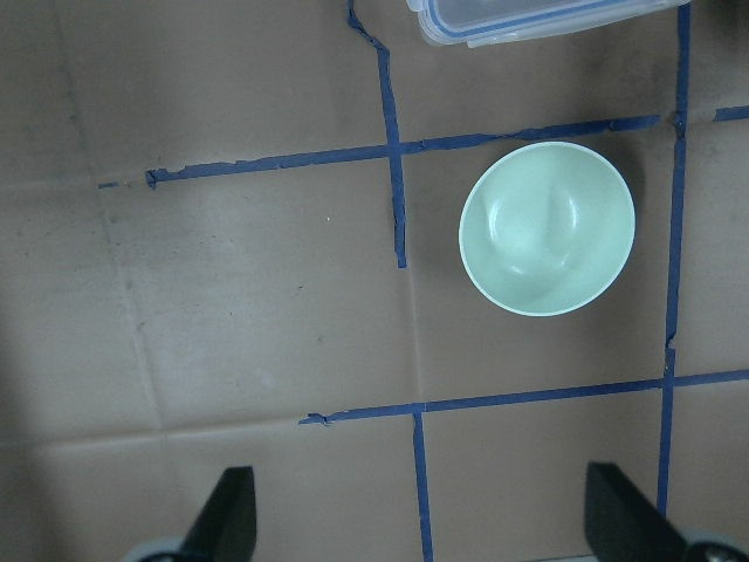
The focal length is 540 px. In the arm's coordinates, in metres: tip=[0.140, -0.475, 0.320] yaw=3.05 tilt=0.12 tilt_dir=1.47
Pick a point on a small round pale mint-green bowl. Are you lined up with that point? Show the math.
Small round pale mint-green bowl: at (547, 221)
Spot straight below the gripper: (392, 270)
Gap right in the picture: about 0.133 m
Gap up in the picture: about 0.041 m
Picture right, in the arm's axes = (cos(yaw), sin(yaw)) = (cos(3.05), sin(3.05)) = (-0.996, 0.091)
Picture up, in the arm's axes = (-sin(yaw), cos(yaw)) = (-0.091, -0.996)
Move = gap right * picture right + gap up * picture up = 0.133 * (-0.996, 0.091) + 0.041 * (-0.091, -0.996) = (-0.136, -0.029) m
New position = tip + move = (0.140, -0.475) + (-0.136, -0.029) = (0.004, -0.504) m
Length of the move = sqrt((-0.136)^2 + (-0.029)^2) = 0.139 m
Lined up (within 0.02 m)? 0.139 >= 0.02, so no
